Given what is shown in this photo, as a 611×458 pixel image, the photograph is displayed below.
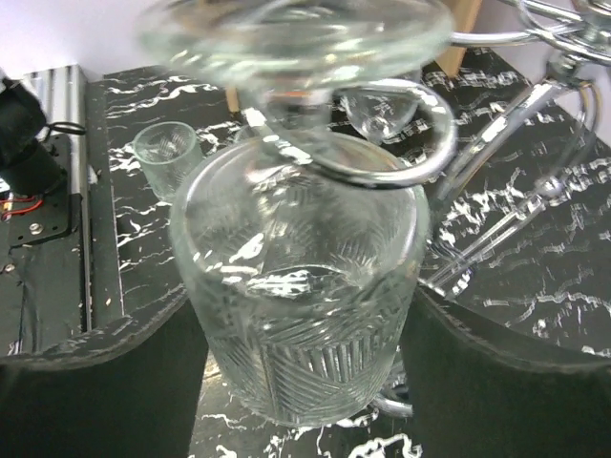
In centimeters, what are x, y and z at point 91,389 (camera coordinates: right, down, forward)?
(-3.7, 2.7, 6.3)

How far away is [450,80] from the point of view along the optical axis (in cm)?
65.2

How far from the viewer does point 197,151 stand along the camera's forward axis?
0.411 m

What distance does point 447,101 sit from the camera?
618 mm

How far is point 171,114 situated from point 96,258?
272 millimetres

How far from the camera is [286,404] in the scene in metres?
0.122

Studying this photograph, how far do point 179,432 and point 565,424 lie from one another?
0.095 m

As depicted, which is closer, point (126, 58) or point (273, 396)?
point (273, 396)

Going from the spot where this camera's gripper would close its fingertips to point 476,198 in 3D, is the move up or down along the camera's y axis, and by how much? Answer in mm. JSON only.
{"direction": "up", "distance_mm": 65}

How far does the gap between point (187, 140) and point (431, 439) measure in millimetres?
395

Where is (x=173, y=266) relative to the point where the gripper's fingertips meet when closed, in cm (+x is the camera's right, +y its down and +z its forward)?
(-15.9, 2.1, 29.3)

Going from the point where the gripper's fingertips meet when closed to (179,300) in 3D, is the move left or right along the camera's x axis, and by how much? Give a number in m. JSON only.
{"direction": "left", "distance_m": 0.037}

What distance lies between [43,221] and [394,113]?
449 mm

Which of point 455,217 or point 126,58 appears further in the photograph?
point 126,58

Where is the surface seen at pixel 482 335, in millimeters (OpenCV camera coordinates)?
(39, 23, 83)

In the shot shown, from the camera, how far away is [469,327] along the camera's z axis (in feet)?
0.289

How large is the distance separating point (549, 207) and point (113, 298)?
0.555 m

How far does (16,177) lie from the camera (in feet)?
1.506

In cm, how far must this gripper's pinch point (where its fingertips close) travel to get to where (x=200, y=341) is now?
4.6

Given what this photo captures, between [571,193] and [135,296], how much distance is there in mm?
571

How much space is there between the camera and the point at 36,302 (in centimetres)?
41.3

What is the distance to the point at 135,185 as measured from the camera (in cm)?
51.8

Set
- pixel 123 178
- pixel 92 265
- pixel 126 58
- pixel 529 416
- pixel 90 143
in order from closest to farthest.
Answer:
pixel 529 416 → pixel 92 265 → pixel 123 178 → pixel 90 143 → pixel 126 58

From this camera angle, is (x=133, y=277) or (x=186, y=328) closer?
(x=186, y=328)

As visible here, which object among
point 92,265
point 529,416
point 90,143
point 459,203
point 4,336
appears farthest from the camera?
point 90,143

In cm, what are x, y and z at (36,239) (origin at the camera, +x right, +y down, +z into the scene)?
(-33.5, 0.7, 45.5)

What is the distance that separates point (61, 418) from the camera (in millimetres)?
57
